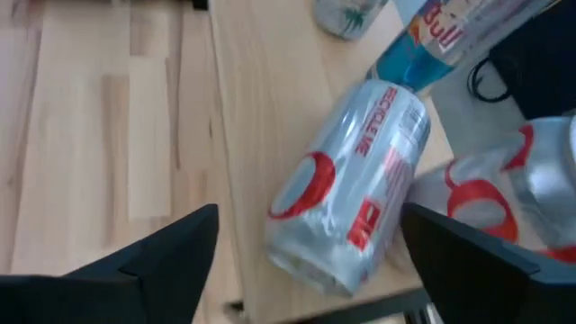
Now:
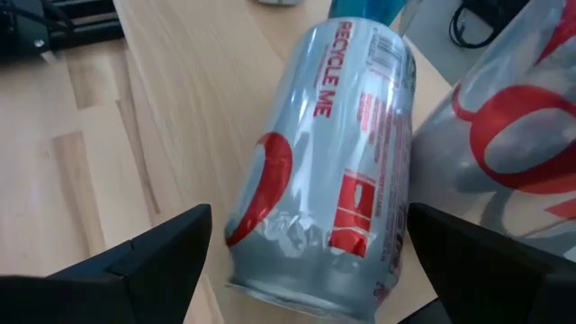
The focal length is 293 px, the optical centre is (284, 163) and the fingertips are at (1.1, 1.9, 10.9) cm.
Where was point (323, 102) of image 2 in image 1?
[363, 144]
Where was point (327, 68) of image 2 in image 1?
[371, 120]
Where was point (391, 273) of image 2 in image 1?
[373, 270]
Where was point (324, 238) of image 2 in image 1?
[344, 235]
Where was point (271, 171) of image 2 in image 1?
[317, 180]
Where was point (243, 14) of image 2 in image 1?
[310, 37]
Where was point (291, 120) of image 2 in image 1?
[334, 144]
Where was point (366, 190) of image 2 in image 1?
[375, 211]
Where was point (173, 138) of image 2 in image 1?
[233, 123]
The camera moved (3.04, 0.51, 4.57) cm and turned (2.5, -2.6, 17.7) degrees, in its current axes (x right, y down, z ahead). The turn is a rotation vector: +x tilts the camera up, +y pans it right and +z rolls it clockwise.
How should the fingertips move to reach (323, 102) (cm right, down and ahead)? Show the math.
In image 1: (363, 144)
Lens distortion: small
Without the rotation = (363, 144) rotated by (-2.5, 2.6, -17.7) degrees = (369, 131)
Disparity in x = 369 - 323 = 46 px
Pixels from centre = 369 - 284 = 85 px
Depth = (focal length * move right - pixels from centre * move ahead) / disparity = (293 * 3.04 - 85 * 4.57) / 46 = (890.72 - 388.45) / 46 = 502.27 / 46 = 10.9 cm
Right of the camera = (x - centre x) * depth / focal length = (323 - 284) * 10.9 / 293 = 1.5 cm
Down from the camera = (y - centre y) * depth / focal length = (102 - 163) * 10.9 / 293 = -2.3 cm
From the fingertips = (right, down, depth) - fingertips = (1.5, -2.3, 10.9) - (1.1, 1.9, 10.9) = (0.4, -4.2, 0.0) cm
Between the fingers? no
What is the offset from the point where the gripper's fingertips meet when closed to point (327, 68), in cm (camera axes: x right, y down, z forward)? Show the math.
In image 1: (371, 120)
Lens distortion: small
Without the rotation = (371, 120) rotated by (-2.5, 2.6, -17.7) degrees = (369, 106)
Disparity in x = 369 - 327 = 42 px
Pixels from centre = 369 - 284 = 85 px
Depth = (focal length * move right - pixels from centre * move ahead) / disparity = (293 * 3.04 - 85 * 4.57) / 42 = (890.72 - 388.45) / 42 = 502.27 / 42 = 12.0 cm
Right of the camera = (x - centre x) * depth / focal length = (327 - 284) * 12.0 / 293 = 1.8 cm
Down from the camera = (y - centre y) * depth / focal length = (68 - 163) * 12.0 / 293 = -3.9 cm
From the fingertips = (right, down, depth) - fingertips = (1.8, -3.9, 12.0) - (1.1, 1.9, 10.9) = (0.7, -5.8, 1.1) cm
Between the fingers? no
